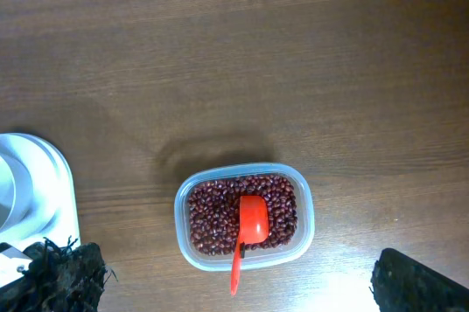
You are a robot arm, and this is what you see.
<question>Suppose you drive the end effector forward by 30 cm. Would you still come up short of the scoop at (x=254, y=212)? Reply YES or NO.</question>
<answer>NO.</answer>
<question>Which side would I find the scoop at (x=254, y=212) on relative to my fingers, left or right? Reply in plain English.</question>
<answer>Aligning the TCP with the scoop at (x=254, y=212) requires a shift to the right.</answer>
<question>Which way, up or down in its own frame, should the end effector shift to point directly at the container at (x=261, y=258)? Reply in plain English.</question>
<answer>For pointing at the container at (x=261, y=258), the required vertical shift in the tool frame is down.</answer>
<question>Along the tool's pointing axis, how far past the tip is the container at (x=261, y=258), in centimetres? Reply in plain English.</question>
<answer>Along the gripper's pointing direction, the container at (x=261, y=258) lies ahead of the fingertips by 18.2 cm.</answer>
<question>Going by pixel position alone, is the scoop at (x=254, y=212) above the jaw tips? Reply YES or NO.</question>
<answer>YES.</answer>
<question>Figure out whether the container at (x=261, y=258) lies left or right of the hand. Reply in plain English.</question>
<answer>Relative to my fingers, the container at (x=261, y=258) is on my right.</answer>
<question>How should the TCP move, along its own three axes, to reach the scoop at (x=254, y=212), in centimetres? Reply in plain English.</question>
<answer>The TCP reaches the scoop at (x=254, y=212) after a tool-frame translation of 1.2 cm right, 12.6 cm down and 20.3 cm forward.</answer>
